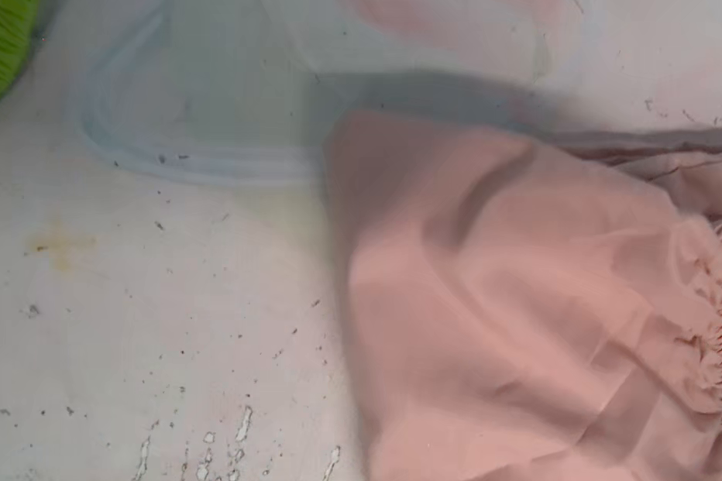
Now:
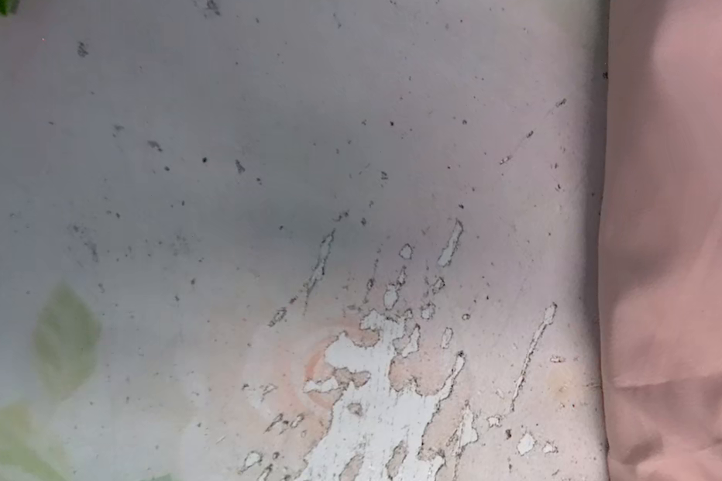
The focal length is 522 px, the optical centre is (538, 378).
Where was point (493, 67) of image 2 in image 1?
[256, 292]
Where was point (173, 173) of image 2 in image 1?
[20, 427]
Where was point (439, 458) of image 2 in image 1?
out of view
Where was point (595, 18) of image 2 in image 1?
[333, 237]
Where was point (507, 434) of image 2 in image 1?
out of view
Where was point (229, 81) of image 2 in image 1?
[53, 355]
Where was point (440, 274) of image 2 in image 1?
[238, 447]
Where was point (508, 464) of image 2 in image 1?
out of view
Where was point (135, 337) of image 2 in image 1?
out of view
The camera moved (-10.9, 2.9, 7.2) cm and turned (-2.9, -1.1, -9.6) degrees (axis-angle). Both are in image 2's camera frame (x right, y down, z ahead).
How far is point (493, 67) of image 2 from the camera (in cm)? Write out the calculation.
Same point in image 1: (256, 292)
Lens distortion: small, but non-square pixels can throw off triangulation
Depth by eye ≈ 18.8 cm
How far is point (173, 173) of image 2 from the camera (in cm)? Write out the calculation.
Same point in image 1: (20, 427)
Lens distortion: small, but non-square pixels can throw off triangulation
Depth by eye ≈ 16.1 cm
